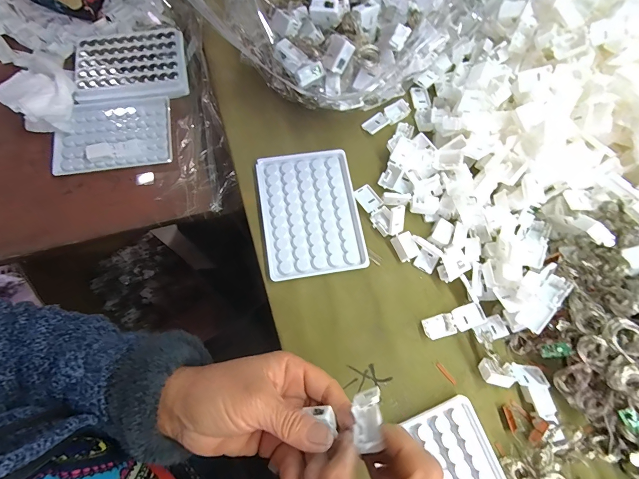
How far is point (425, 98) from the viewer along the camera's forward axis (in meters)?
0.38

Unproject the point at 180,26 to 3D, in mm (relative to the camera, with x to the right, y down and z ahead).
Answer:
(-181, -278, 435)

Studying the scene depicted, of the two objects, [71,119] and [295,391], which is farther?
[71,119]

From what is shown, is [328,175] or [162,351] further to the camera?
[328,175]

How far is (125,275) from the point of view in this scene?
0.95 metres

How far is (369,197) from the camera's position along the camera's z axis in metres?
0.34

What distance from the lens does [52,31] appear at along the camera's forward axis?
429mm

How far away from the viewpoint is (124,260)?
37.57 inches

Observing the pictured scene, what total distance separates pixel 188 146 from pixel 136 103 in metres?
0.08

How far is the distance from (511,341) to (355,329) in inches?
5.65

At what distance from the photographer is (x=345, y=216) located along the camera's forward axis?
33.1 cm

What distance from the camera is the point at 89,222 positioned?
35.9 cm

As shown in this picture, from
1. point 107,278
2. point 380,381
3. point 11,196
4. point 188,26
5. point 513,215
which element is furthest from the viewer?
point 107,278

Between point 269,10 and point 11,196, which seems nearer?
point 269,10

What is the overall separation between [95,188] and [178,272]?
0.64 m

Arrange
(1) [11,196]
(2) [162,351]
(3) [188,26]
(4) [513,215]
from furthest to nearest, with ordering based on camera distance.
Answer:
(3) [188,26], (1) [11,196], (4) [513,215], (2) [162,351]

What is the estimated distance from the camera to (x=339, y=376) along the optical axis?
292mm

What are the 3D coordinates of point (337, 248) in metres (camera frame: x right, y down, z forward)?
(0.018, 0.009, 0.322)

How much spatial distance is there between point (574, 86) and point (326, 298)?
0.30 metres

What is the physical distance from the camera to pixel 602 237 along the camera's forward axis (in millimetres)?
281

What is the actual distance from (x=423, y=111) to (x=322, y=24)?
14.2 centimetres

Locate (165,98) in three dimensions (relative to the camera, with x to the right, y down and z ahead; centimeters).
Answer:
(-18.5, -17.0, 40.2)

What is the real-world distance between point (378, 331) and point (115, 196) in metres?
0.32
